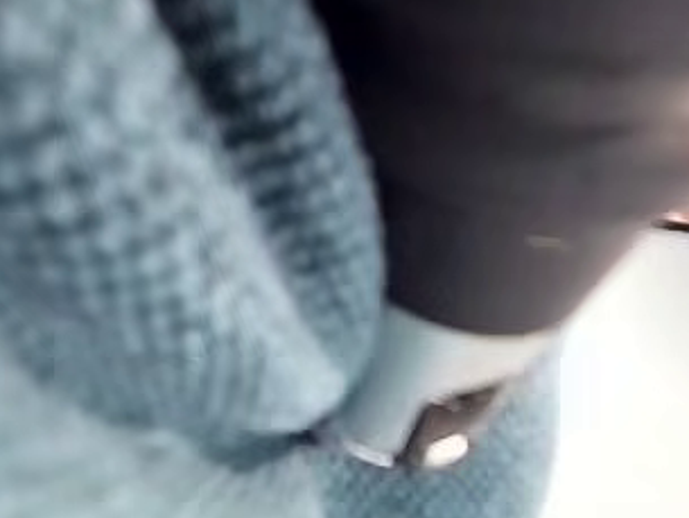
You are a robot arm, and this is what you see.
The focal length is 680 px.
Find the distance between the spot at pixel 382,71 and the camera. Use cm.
Approx. 6.1 cm.
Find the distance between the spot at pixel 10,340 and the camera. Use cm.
Approx. 4.7 cm.
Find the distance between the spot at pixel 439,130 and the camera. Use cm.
Approx. 6.4 cm.
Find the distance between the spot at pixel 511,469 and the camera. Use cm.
Approx. 10.1 cm.
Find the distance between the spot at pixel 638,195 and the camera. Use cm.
Approx. 7.1 cm.
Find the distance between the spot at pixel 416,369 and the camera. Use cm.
Approx. 8.3 cm.
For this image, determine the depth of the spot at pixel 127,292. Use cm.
Approx. 4.9 cm.
